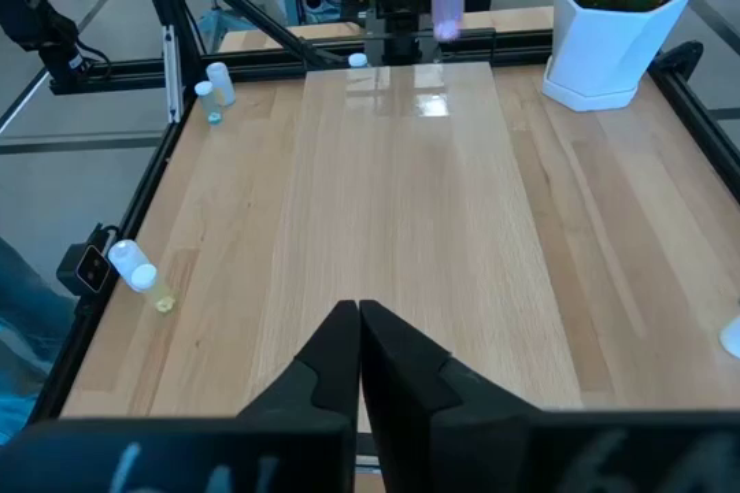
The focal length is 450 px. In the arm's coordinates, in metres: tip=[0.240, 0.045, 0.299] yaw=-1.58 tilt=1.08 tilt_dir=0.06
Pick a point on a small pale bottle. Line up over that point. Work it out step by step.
Small pale bottle: pixel (148, 285)
Spot straight below the gripper: below the image
Offset right in the image ≈ -0.226 m
Offset up in the image ≈ 0.213 m
Image right, in the arm's axes = (cos(yaw), sin(yaw)) = (cos(-1.58), sin(-1.58)) = (-0.009, -1.000)
Image up, in the arm's axes = (-sin(yaw), cos(yaw)) = (1.000, -0.009)
Move = offset right × image right + offset up × image up = -0.226 × (-0.009, -1.000) + 0.213 × (1.000, -0.009) = (0.215, 0.224) m
Target = tip + move = (0.240, 0.045) + (0.215, 0.224) = (0.455, 0.269) m
Length of the move = √(0.215² + 0.224²) = 0.310 m
Lined up before moving (within 0.02 m)? 0.310 ≥ 0.02, so no
